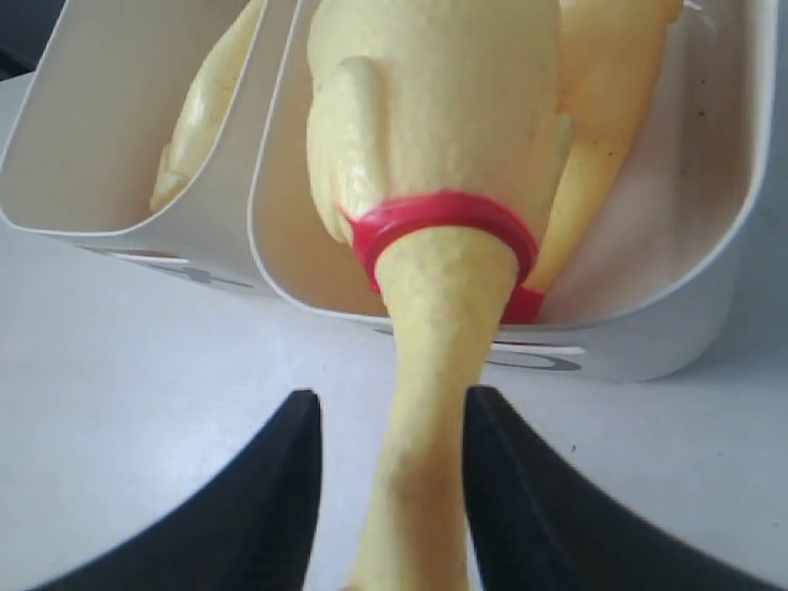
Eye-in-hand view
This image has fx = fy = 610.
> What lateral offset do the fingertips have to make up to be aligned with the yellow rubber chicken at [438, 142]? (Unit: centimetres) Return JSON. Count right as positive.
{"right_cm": 1.4}
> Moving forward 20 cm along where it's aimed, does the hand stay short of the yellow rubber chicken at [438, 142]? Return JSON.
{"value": false}
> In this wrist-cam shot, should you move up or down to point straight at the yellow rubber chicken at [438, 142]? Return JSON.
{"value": "up"}
